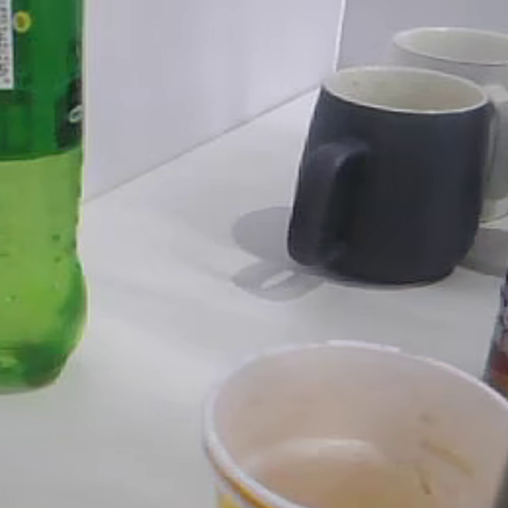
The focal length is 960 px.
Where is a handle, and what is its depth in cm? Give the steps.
Location: (323, 194)
Opposite edges: (305, 265), (338, 141)
Size in the image = √((338 − 305)² + (265 − 141)²) = 128 px
Real size ≈ 5.7 cm
Distance = focal length × real size / size in the image = 960 × 5.7 / 128 = 42.8 cm
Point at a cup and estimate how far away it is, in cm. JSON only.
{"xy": [409, 145], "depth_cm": 42.7}
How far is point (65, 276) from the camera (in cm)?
36.1
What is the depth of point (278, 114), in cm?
71.2
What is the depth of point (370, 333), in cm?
41.9
